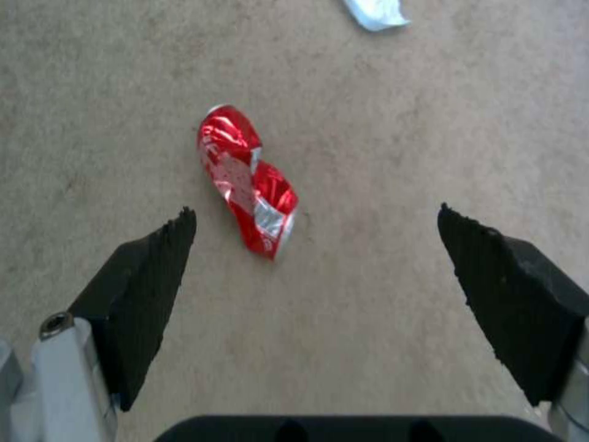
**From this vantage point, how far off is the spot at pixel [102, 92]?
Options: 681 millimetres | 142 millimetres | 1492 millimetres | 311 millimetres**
311 millimetres

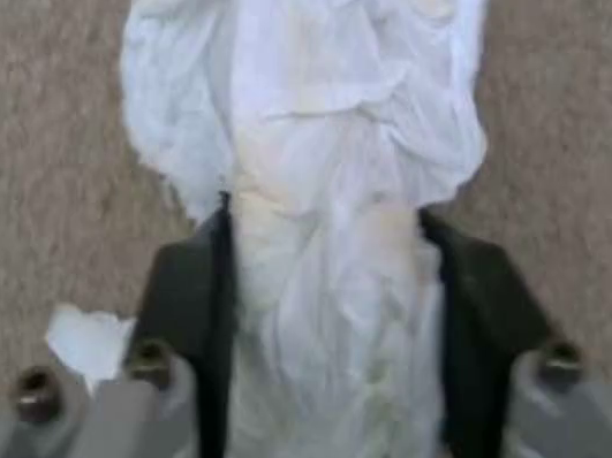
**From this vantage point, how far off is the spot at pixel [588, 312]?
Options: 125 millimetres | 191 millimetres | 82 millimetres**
125 millimetres

